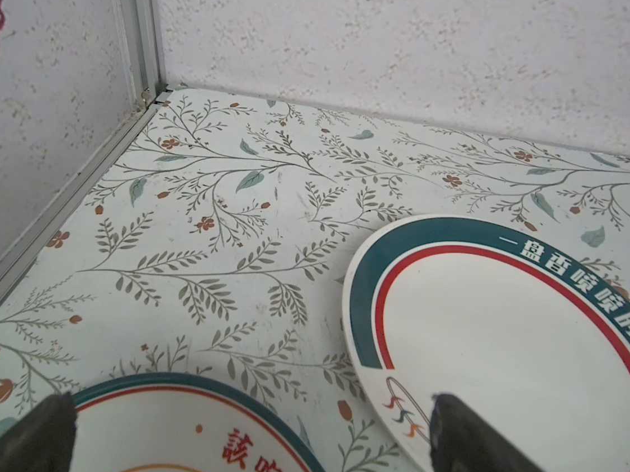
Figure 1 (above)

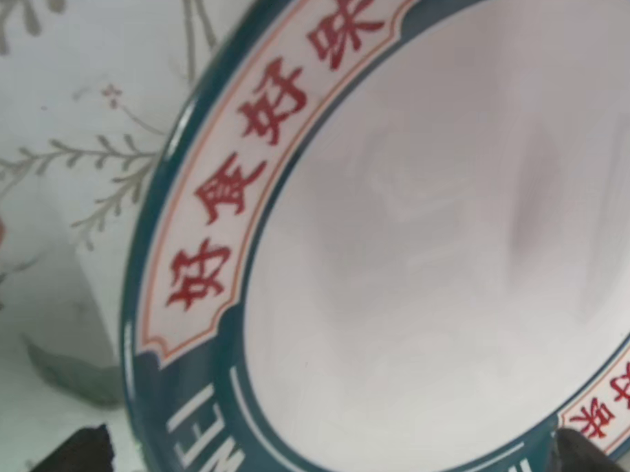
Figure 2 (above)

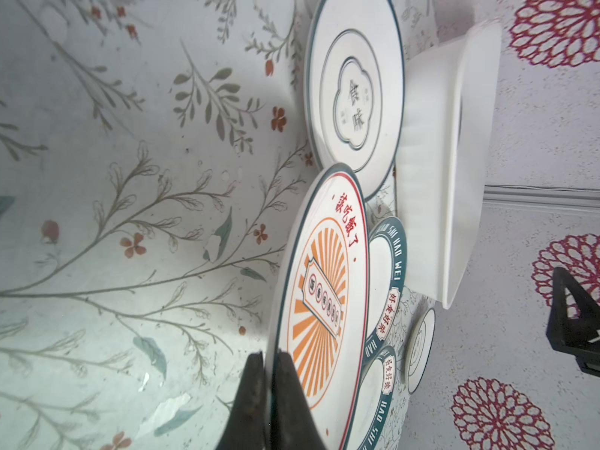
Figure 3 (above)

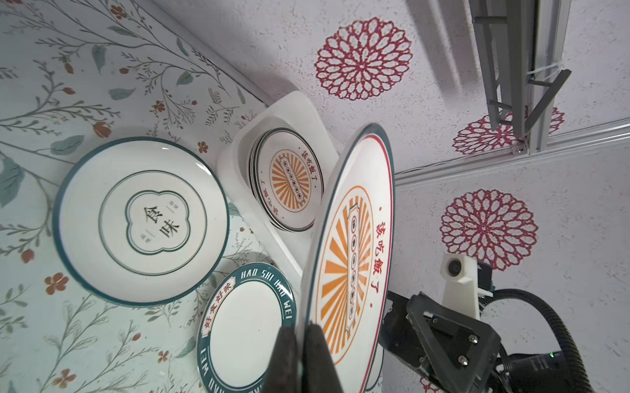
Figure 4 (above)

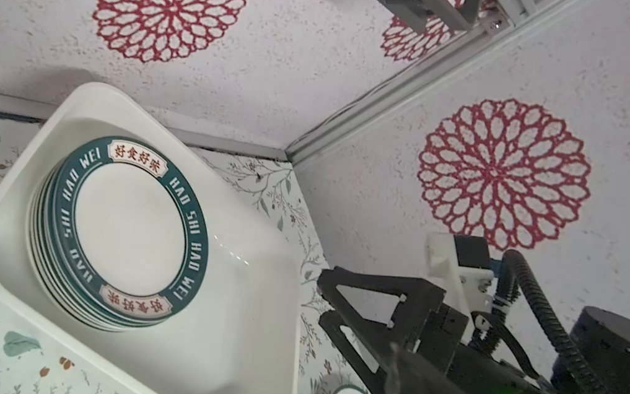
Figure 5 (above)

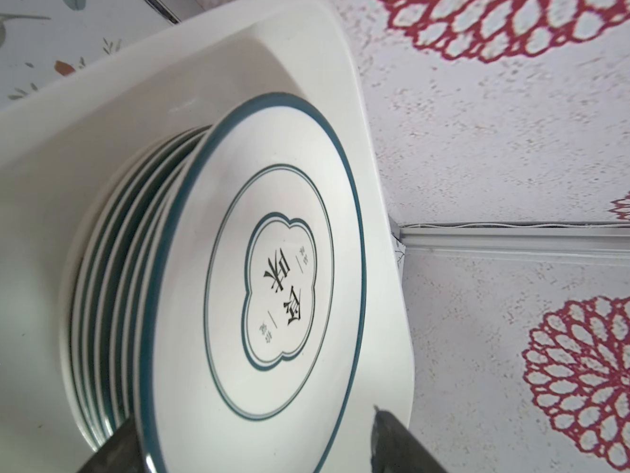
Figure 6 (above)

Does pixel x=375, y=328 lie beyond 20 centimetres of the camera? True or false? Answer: True
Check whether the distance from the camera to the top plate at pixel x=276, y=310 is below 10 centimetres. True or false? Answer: False
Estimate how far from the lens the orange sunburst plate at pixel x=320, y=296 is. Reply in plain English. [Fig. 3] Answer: Looks like 14.6 centimetres.
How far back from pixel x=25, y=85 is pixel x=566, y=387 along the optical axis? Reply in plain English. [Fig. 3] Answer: Something like 52.9 centimetres.
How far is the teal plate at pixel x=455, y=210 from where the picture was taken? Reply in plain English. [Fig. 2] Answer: The teal plate at pixel x=455, y=210 sits about 10.6 centimetres away.
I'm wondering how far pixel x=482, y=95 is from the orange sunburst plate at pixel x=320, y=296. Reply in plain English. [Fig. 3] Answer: Roughly 45.7 centimetres in a straight line.
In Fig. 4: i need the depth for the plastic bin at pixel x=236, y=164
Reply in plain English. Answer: Approximately 30.9 centimetres.
